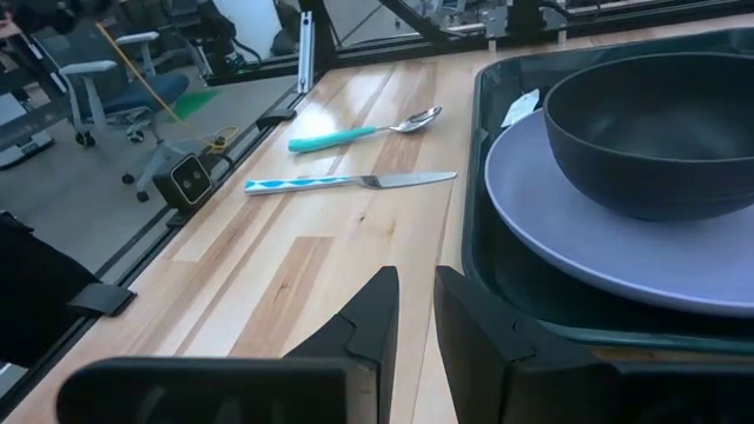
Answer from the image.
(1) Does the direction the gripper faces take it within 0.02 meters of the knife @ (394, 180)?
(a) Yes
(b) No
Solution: b
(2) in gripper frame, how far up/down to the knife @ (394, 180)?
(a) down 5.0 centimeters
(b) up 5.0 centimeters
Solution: a
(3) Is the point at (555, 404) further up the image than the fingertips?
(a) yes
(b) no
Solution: b
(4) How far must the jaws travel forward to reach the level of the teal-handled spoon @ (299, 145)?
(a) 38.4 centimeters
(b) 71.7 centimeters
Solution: a
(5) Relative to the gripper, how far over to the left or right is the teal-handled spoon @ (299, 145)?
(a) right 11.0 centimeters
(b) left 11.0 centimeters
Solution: b
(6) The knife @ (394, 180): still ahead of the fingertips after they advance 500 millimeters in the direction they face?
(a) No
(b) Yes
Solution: a
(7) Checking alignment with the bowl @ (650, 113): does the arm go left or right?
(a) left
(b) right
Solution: b
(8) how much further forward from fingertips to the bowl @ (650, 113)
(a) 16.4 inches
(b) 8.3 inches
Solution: b
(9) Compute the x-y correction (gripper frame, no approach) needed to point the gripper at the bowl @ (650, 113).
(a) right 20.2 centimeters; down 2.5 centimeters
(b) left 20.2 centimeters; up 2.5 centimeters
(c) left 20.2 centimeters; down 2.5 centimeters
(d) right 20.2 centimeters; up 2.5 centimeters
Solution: d
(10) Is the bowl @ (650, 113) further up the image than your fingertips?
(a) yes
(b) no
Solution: a
